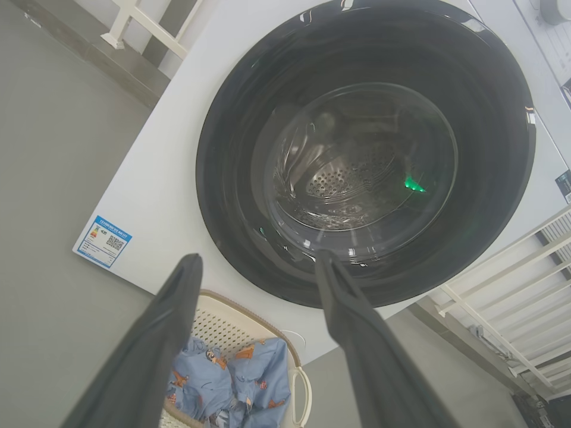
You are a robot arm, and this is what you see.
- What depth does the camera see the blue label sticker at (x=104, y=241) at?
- Roughly 53.5 cm.
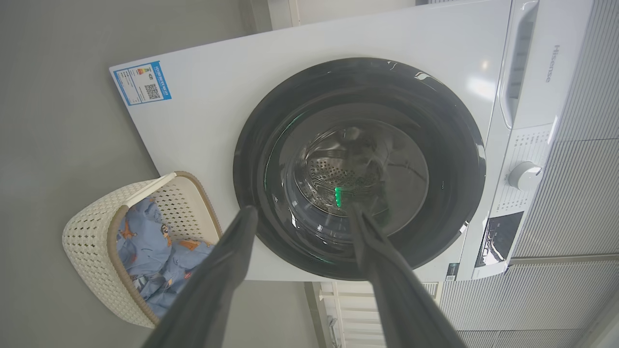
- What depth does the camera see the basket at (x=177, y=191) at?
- Roughly 51.9 cm.
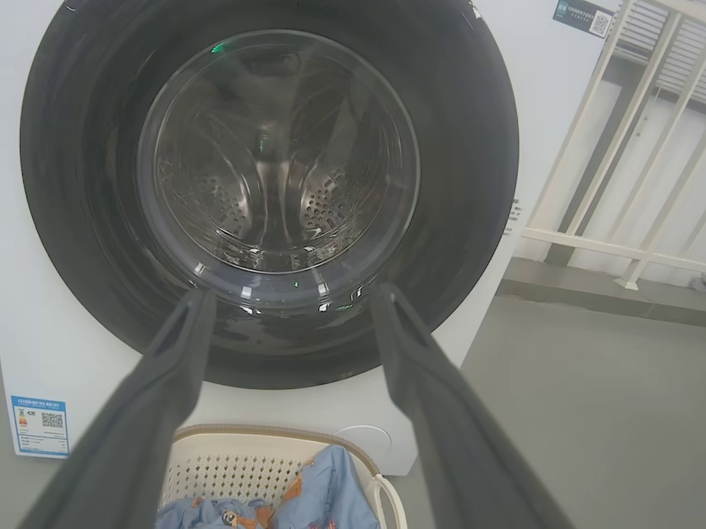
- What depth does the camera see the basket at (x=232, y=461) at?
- Roughly 55.3 cm.
